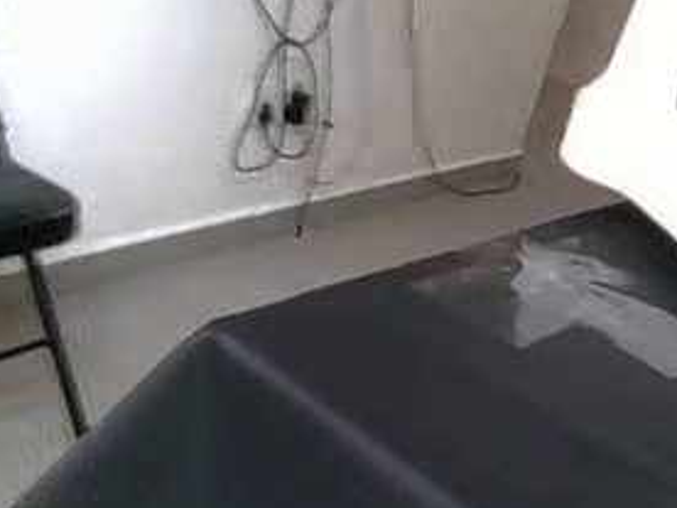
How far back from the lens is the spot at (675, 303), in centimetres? Approx. 39.9 centimetres
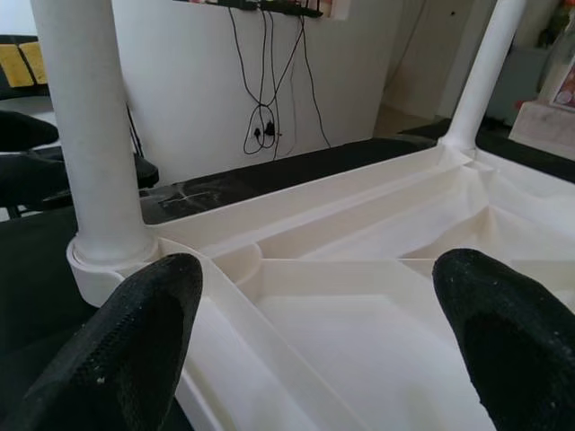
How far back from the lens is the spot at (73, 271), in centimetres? Approx. 21.9 centimetres
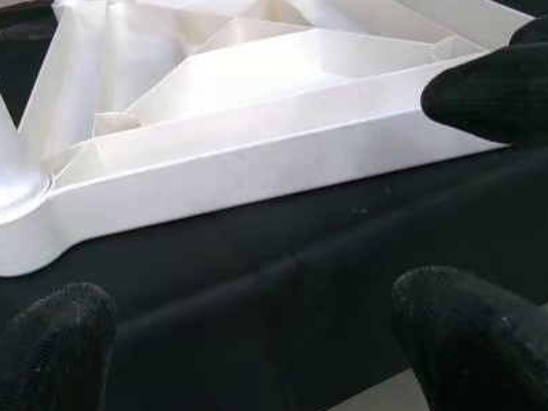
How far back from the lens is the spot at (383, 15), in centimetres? Approx. 45.8 centimetres
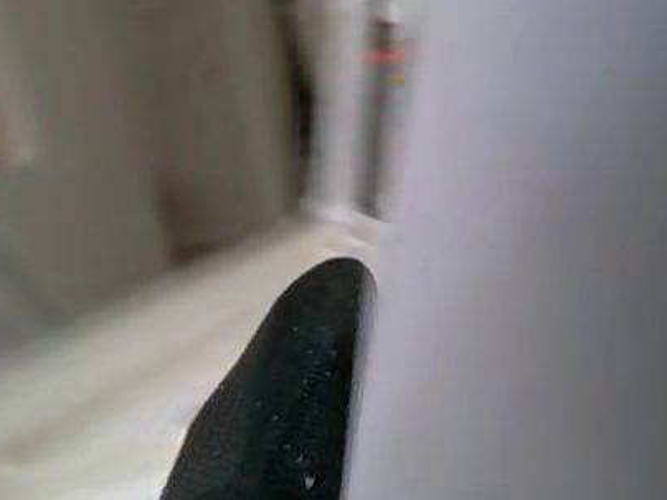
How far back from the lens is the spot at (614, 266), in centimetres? Approx. 5.9 centimetres
